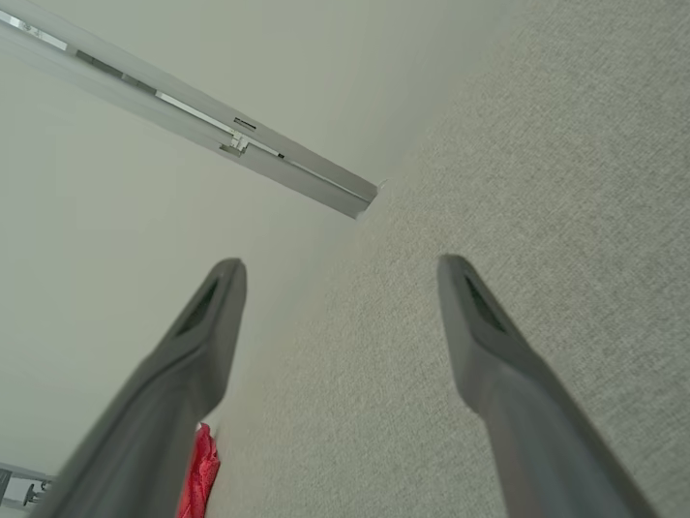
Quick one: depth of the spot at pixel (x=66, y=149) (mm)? 722
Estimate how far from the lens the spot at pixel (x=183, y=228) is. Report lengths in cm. 81.6
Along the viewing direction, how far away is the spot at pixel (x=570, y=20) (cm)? 28.9
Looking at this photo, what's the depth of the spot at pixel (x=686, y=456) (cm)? 15.2
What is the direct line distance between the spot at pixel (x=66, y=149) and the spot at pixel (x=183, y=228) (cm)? 22.0
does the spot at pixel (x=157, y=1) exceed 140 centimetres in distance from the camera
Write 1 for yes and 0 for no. 0
